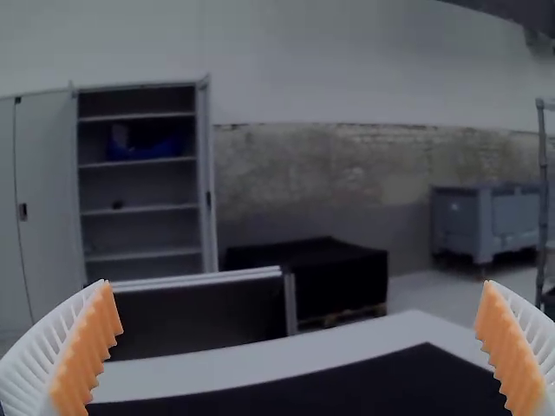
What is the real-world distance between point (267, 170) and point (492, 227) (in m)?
2.281

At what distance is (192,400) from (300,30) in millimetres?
3788

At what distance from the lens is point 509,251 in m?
4.580

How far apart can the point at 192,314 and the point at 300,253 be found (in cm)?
214.2

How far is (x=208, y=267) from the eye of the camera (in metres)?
3.272

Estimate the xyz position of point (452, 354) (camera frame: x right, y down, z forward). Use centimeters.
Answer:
(34.8, 32.0, 102.3)

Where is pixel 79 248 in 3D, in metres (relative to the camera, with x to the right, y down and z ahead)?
(-1.592, 0.227, 3.066)

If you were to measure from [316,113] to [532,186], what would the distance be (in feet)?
8.204

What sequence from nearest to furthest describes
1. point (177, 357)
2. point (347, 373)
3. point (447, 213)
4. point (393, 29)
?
point (347, 373)
point (177, 357)
point (393, 29)
point (447, 213)

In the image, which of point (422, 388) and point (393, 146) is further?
point (393, 146)

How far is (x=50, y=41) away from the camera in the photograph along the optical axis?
3.037 m

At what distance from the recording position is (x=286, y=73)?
13.280 feet

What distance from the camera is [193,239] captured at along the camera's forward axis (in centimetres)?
381.7

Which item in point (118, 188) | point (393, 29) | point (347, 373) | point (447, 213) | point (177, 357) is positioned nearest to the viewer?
point (347, 373)

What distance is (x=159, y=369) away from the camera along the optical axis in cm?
101.1

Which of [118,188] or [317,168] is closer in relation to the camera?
[118,188]

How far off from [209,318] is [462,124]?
160.61 inches

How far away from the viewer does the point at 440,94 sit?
475.0 cm

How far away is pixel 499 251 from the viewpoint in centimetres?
449.2

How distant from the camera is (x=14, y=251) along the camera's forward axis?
295.5 centimetres

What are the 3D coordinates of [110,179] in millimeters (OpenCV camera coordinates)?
(-1514, -289, 3493)

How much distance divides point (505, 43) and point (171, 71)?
13.098ft

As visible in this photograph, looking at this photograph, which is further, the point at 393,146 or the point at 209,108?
the point at 393,146
